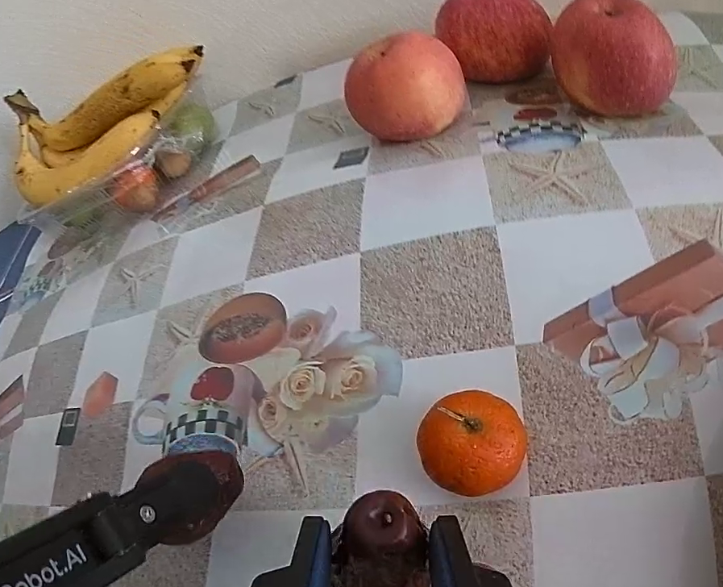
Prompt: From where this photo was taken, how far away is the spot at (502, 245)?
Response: 21.5 cm

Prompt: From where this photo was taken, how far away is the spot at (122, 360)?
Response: 27.2 cm

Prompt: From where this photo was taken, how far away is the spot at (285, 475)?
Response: 19.1 cm

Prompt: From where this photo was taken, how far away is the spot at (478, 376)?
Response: 18.7 cm

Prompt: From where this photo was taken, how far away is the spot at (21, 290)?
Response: 40.8 cm

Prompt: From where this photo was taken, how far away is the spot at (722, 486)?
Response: 12.8 cm

